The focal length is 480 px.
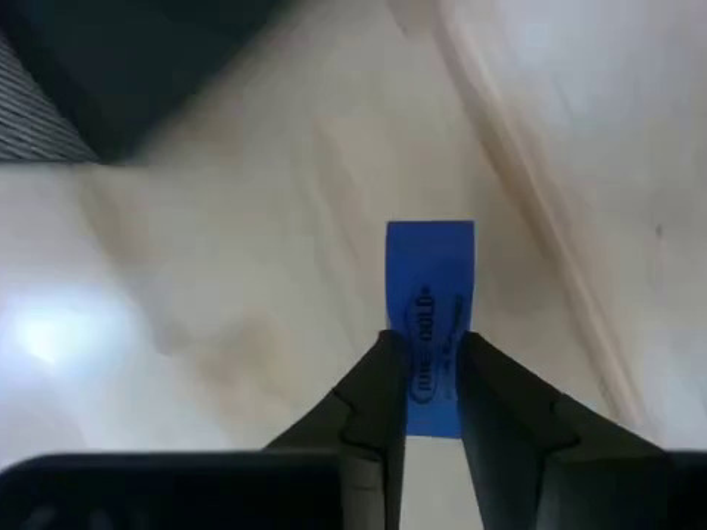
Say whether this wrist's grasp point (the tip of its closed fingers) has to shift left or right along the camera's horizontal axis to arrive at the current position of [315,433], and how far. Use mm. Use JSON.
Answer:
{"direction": "left", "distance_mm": 23}

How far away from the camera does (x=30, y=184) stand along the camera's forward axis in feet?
0.590

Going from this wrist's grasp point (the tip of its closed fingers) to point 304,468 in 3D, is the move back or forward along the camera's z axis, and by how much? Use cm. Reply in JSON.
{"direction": "back", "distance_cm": 7.4}

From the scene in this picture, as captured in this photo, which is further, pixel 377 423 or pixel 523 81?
pixel 523 81

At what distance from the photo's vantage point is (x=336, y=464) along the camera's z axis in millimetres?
34

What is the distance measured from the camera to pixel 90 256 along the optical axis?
0.178 metres

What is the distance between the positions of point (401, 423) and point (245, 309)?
9.9 cm

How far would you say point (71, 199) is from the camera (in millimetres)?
176

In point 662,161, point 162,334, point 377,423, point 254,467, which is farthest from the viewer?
point 162,334

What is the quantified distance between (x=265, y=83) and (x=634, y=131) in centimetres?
10.7

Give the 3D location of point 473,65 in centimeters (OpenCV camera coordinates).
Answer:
(3.4, -5.6, 13.1)

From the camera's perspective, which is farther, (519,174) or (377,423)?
(519,174)

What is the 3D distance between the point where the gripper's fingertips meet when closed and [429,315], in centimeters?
1.1

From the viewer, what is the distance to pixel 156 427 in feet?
0.602

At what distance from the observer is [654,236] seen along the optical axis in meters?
0.126

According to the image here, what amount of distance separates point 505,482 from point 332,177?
103mm

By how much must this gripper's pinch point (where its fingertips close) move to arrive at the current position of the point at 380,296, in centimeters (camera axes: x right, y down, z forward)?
(-0.9, -1.0, 4.2)

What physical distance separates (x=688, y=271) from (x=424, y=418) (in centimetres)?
8.6

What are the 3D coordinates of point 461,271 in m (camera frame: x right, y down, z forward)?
(0.023, 0.001, 0.102)

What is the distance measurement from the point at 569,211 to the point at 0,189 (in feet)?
0.651

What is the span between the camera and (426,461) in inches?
6.15

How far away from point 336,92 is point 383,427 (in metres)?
0.108

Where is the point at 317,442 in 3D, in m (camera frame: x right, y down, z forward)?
(-0.004, 0.022, 0.060)

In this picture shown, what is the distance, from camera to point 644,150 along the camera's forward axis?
0.404 feet

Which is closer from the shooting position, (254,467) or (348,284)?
(254,467)

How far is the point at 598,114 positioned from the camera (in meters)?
0.125

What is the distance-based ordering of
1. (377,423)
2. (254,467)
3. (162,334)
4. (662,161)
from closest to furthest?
(254,467), (377,423), (662,161), (162,334)
